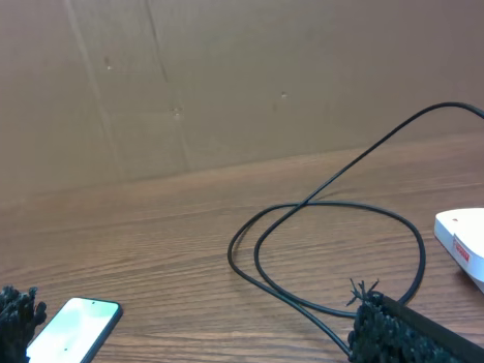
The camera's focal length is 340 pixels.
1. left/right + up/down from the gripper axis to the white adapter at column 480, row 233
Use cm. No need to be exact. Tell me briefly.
The gripper should go 23 centimetres right and 8 centimetres down.
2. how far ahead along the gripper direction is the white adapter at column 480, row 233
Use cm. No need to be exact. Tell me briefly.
16 centimetres from the fingertips.
